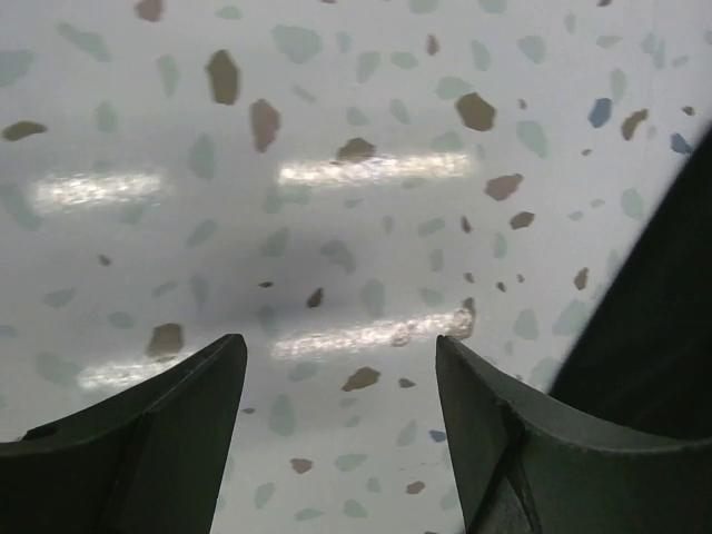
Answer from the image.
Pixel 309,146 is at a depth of 186 mm.
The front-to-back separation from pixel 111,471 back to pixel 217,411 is 51 mm.
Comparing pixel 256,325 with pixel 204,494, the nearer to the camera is pixel 204,494.
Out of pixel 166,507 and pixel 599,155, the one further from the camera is pixel 599,155.
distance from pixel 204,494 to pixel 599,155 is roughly 232 mm
